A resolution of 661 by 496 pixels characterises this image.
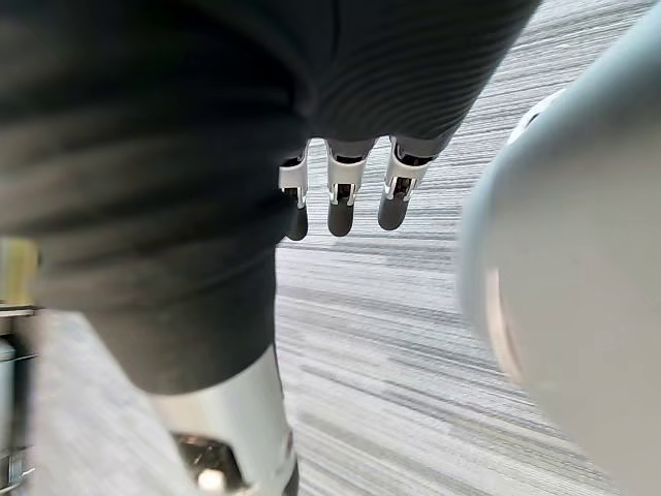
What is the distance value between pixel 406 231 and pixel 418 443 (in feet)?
1.368

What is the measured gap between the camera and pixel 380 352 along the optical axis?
660 mm

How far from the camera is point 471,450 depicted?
1.820 feet

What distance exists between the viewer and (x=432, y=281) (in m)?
0.596

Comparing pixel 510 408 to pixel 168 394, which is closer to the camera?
pixel 168 394

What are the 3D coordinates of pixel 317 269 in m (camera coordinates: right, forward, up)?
(-0.014, 0.760, -0.021)

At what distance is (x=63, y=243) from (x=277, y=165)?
0.038 m

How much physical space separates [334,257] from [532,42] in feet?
1.718

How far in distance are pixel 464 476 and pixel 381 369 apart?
0.748 ft

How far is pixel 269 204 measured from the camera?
0.062 m

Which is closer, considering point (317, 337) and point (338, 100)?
point (338, 100)

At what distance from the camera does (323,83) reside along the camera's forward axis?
0.215 feet

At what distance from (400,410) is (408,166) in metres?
0.617

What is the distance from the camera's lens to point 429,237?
0.601 metres

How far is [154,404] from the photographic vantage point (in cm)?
6.9

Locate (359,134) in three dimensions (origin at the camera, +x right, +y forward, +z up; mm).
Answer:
(11, 91, 37)

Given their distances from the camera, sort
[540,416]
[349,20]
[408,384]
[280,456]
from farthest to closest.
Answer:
[408,384] > [540,416] > [280,456] > [349,20]

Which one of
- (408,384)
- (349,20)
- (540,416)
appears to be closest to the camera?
(349,20)

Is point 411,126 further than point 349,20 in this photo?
Yes

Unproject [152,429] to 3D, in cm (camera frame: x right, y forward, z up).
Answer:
(-65.8, 119.4, -64.9)

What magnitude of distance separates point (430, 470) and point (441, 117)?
69.5cm

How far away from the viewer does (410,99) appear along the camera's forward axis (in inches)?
3.04

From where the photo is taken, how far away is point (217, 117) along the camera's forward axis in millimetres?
46
